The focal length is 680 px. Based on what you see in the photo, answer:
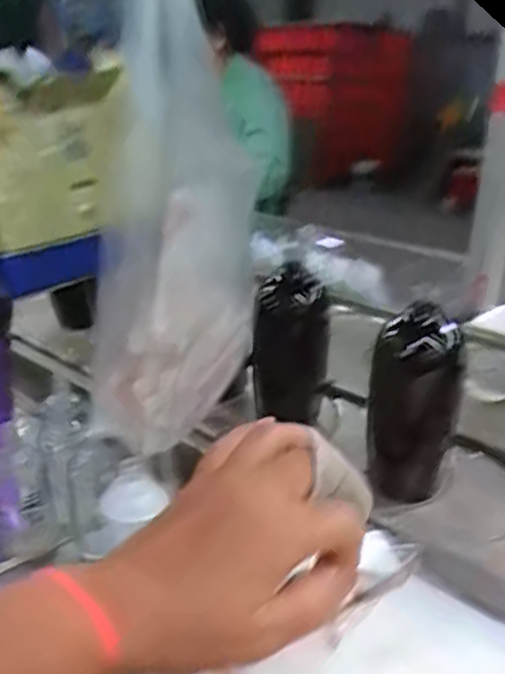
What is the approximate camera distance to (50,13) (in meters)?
0.485

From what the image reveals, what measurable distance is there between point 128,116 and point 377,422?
33.5 cm

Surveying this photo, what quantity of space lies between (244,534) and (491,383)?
0.752 m

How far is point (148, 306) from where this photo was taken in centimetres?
49.4

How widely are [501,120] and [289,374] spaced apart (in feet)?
1.712

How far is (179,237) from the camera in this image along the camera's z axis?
0.492 m

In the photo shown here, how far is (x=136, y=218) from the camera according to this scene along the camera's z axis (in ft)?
1.534

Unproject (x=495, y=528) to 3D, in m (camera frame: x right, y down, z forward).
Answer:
(0.221, 0.173, 0.597)

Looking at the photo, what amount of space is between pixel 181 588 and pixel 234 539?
2.9 centimetres

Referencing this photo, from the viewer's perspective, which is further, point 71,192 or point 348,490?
point 71,192

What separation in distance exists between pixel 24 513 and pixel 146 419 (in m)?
0.157

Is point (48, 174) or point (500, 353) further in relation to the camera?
point (500, 353)

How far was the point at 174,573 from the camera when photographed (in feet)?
0.837

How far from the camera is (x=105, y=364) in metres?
0.487

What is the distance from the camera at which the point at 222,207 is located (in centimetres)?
51.8

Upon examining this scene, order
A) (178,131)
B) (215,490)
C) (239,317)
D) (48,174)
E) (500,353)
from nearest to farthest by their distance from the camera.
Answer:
(215,490) → (48,174) → (178,131) → (239,317) → (500,353)

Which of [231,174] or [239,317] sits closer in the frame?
[231,174]

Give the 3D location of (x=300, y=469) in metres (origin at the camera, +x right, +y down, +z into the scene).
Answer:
(0.021, 0.059, 0.297)

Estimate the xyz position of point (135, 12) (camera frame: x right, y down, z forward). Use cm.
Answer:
(-7.3, -20.1, 45.8)

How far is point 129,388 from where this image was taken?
0.495 metres

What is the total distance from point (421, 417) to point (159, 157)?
1.062 ft

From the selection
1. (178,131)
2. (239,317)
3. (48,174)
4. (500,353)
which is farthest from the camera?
(500,353)

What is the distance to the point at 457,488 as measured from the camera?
25.65 inches
